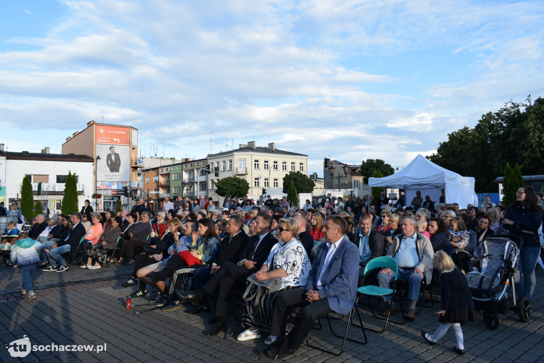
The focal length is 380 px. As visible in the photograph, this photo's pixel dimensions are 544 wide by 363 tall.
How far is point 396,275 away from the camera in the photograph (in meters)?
5.30

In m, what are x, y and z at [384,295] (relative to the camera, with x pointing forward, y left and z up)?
(5.20, -1.52, -1.55)

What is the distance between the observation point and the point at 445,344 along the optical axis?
15.2 feet

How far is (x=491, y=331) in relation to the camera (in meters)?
5.00

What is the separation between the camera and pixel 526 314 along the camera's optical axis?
208 inches

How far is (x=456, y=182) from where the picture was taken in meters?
15.1

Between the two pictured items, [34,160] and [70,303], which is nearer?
[70,303]

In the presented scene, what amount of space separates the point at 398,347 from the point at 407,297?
2441 mm

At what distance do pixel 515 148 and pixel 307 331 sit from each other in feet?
130

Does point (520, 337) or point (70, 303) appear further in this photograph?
point (70, 303)

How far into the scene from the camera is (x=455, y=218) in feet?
23.3

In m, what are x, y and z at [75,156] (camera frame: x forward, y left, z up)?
(59.66, 30.60, 3.84)

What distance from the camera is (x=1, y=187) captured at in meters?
50.8

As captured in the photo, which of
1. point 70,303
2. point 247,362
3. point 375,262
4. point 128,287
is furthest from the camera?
point 128,287

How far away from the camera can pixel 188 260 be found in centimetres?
676

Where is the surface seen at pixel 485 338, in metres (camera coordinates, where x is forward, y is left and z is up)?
(4.76, -2.65, -1.95)

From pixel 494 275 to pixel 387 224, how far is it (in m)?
2.92

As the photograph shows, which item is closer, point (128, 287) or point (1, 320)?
point (1, 320)

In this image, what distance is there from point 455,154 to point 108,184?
1967 inches

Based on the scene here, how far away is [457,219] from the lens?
705 cm

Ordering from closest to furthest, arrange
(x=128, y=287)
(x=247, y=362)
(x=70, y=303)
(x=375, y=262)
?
(x=247, y=362) < (x=375, y=262) < (x=70, y=303) < (x=128, y=287)

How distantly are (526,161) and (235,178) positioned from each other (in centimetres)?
4200

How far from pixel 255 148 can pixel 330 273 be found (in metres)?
70.9
